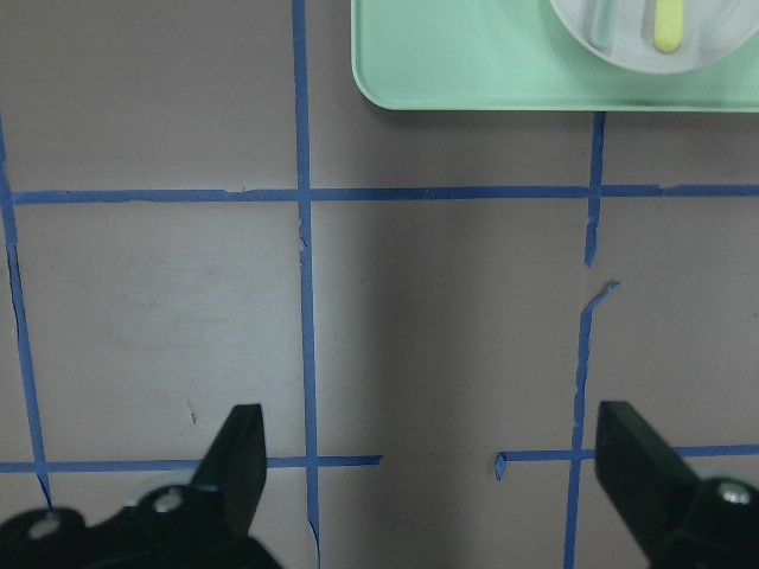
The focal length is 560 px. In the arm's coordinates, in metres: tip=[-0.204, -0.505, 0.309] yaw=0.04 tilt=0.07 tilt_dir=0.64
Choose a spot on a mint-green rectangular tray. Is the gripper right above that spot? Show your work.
Mint-green rectangular tray: pixel (425, 53)
Going straight down, the gripper lands at: (391, 267)
Offset right in the picture ≈ 0.029 m
Offset up in the picture ≈ 0.167 m
Picture right, in the arm's axes = (cos(yaw), sin(yaw)) = (cos(0.04), sin(0.04)) = (0.999, 0.040)
Picture up, in the arm's axes = (-sin(yaw), cos(yaw)) = (-0.040, 0.999)
Move = offset right × picture right + offset up × picture up = 0.029 × (0.999, 0.040) + 0.167 × (-0.040, 0.999) = (0.022, 0.168) m
Target = tip + move = (-0.204, -0.505) + (0.022, 0.168) = (-0.182, -0.337) m
Length of the move = √(0.022² + 0.168²) = 0.169 m
Lined up (within 0.02 m)? 0.169 ≥ 0.02, so no
